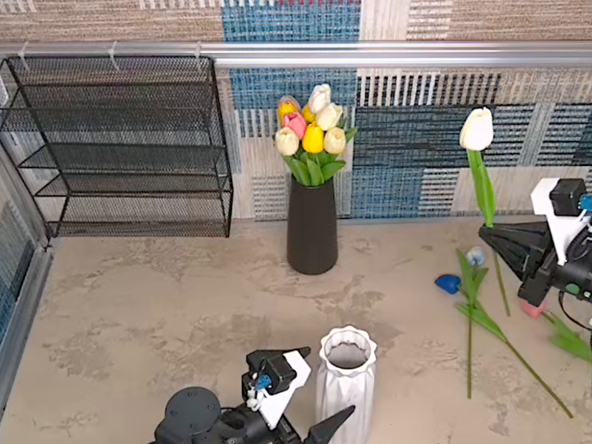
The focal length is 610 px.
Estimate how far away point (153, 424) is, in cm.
61.3
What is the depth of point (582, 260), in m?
0.669
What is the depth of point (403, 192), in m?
1.241
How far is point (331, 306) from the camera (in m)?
1.107
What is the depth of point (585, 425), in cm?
96.0
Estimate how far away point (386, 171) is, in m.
1.199
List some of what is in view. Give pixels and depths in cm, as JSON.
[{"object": "black cylindrical vase", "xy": [312, 213], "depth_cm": 108.0}, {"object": "black wire shelf rack", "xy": [162, 166], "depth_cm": 117.2}]
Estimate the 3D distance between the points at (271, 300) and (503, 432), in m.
0.458
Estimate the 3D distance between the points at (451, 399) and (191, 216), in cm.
64.1
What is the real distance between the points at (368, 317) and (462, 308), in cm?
16.8
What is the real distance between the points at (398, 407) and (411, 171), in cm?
48.2
